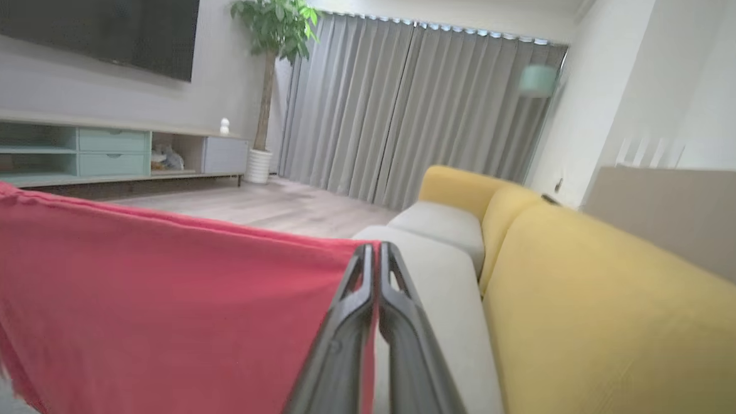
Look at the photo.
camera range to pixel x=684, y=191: 76.2 cm.
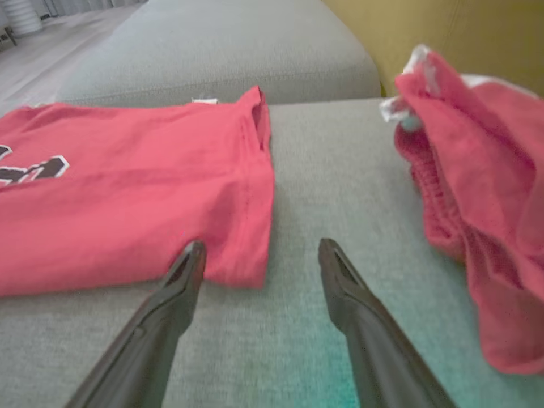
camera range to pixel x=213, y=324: 11.1 cm.
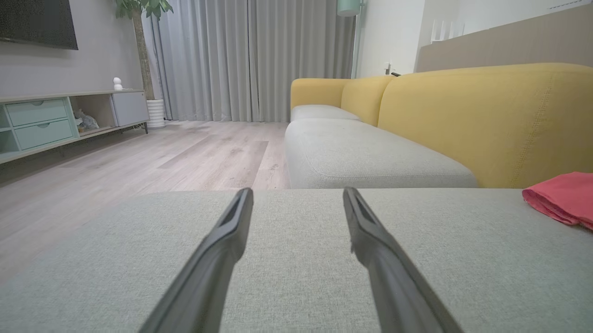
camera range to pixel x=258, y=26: 314.8 cm.
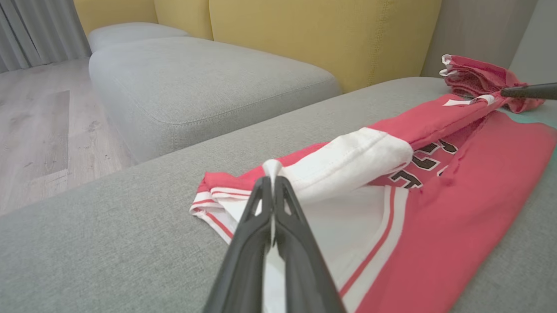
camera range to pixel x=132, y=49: 94.8 cm.
